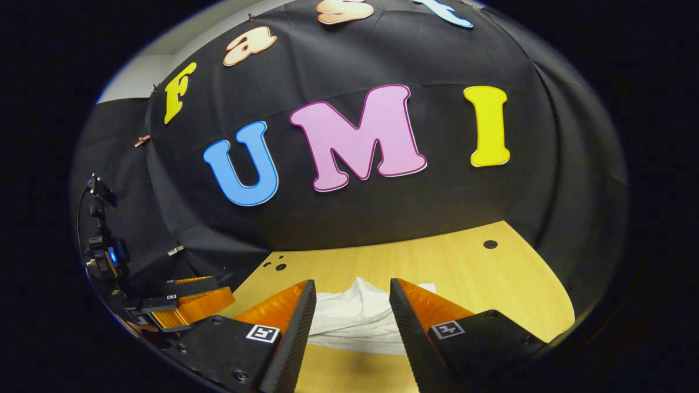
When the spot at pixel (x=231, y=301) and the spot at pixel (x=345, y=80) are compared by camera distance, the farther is the spot at pixel (x=345, y=80).
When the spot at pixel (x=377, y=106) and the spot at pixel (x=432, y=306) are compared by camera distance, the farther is the spot at pixel (x=377, y=106).
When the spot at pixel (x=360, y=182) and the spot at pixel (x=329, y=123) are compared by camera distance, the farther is the spot at pixel (x=360, y=182).
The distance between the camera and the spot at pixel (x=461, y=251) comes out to 21.1 inches.
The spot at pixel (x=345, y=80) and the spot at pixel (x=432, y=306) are 23.1 inches apart.
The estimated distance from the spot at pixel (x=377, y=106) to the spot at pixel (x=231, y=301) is 24.1 inches.
